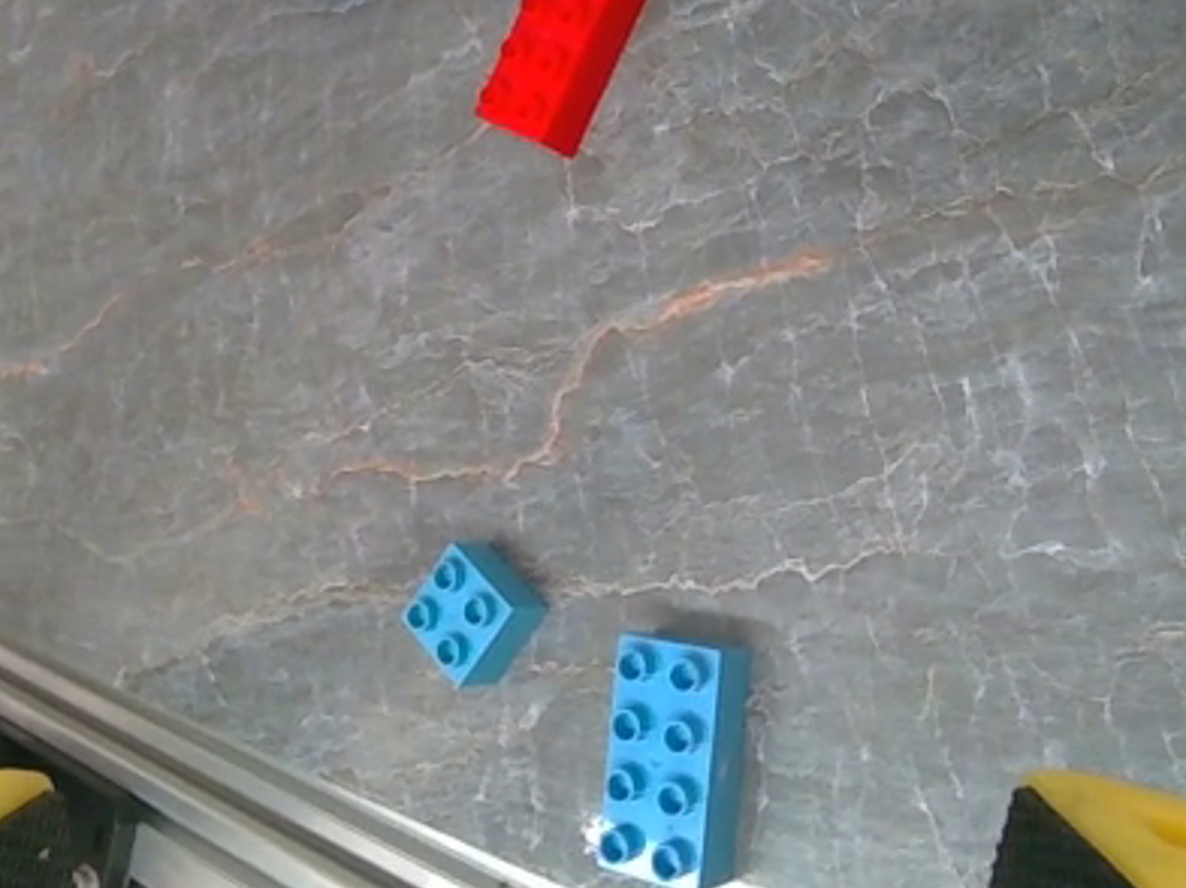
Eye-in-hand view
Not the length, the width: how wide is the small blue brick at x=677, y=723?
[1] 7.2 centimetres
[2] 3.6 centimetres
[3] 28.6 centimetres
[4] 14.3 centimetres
[2] 3.6 centimetres
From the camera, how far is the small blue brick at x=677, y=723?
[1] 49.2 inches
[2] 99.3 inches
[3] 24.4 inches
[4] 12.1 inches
[4] 12.1 inches
